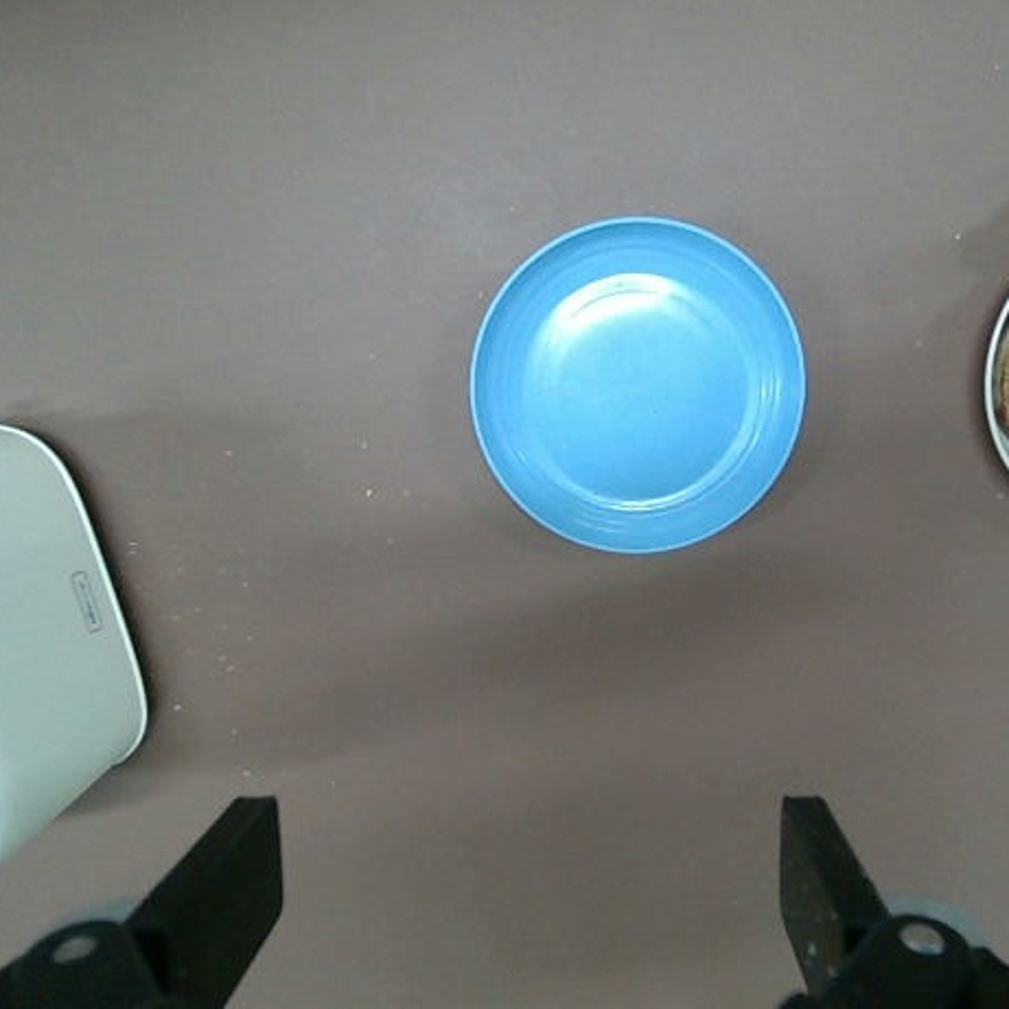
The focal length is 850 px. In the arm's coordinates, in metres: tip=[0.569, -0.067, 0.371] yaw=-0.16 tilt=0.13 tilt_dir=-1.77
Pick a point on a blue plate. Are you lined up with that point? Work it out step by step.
Blue plate: at (635, 357)
Going straight down, the gripper lands at: (573, 465)
Gap right in the picture ≈ 0.039 m
Gap up in the picture ≈ 0.064 m
Picture right, in the arm's axes = (cos(yaw), sin(yaw)) = (cos(-0.16), sin(-0.16)) = (0.987, -0.159)
Picture up, in the arm's axes = (-sin(yaw), cos(yaw)) = (0.159, 0.987)
Move = gap right × picture right + gap up × picture up = 0.039 × (0.987, -0.159) + 0.064 × (0.159, 0.987) = (0.049, 0.057) m
Goal = tip + move = (0.569, -0.067) + (0.049, 0.057) = (0.618, -0.010) m
Distance to move = √(0.049² + 0.057²) = 0.075 m
Lined up (within 0.02 m)? 0.075 ≥ 0.02, so no
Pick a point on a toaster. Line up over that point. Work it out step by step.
Toaster: at (14, 701)
Going straight down, the gripper lands at: (573, 465)
Gap right in the picture ≈ -0.286 m
Gap up in the picture ≈ -0.095 m
Picture right, in the arm's axes = (cos(yaw), sin(yaw)) = (cos(-0.16), sin(-0.16)) = (0.987, -0.159)
Picture up, in the arm's axes = (-sin(yaw), cos(yaw)) = (0.159, 0.987)
Move = gap right × picture right + gap up × picture up = -0.286 × (0.987, -0.159) + (-0.095) × (0.159, 0.987) = (-0.297, -0.048) m
Goal = tip + move = (0.569, -0.067) + (-0.297, -0.048) = (0.272, -0.115) m
Distance to move = √((-0.297)² + (-0.048)²) = 0.301 m
Lined up already (within 0.02 m)? 0.301 ≥ 0.02, so no
